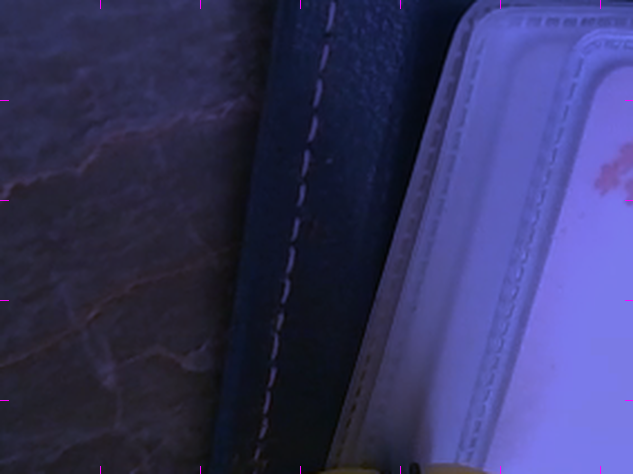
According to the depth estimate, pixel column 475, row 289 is 8.3cm from the camera.
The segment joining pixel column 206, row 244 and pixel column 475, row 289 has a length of 2.6cm.
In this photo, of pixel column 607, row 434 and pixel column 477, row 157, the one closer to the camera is pixel column 477, row 157.
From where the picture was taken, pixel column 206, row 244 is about 7.3cm away.
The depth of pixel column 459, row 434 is 9.2cm.
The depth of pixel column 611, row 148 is 8.1cm.
